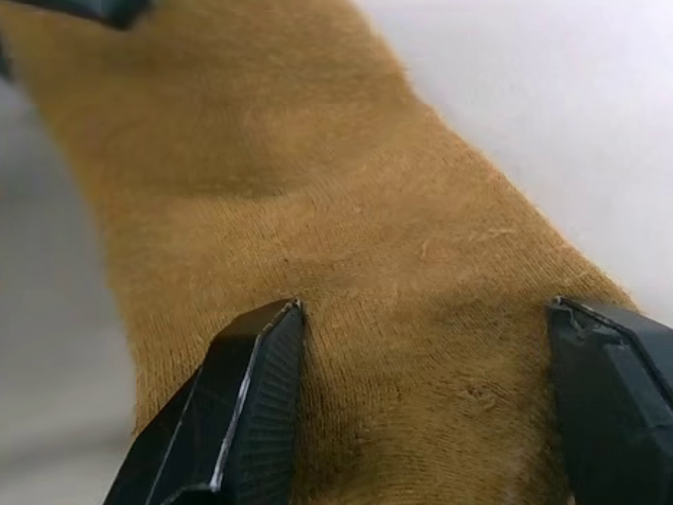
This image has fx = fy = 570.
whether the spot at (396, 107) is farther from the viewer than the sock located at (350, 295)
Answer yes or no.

yes

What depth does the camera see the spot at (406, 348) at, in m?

Approximately 0.096 m.

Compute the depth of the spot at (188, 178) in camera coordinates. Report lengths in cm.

Close to 12.4 cm.

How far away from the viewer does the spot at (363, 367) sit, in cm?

Roughly 9.5 cm.

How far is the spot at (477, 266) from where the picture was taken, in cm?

About 10.1 cm from the camera.

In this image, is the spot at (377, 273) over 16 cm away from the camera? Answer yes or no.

no

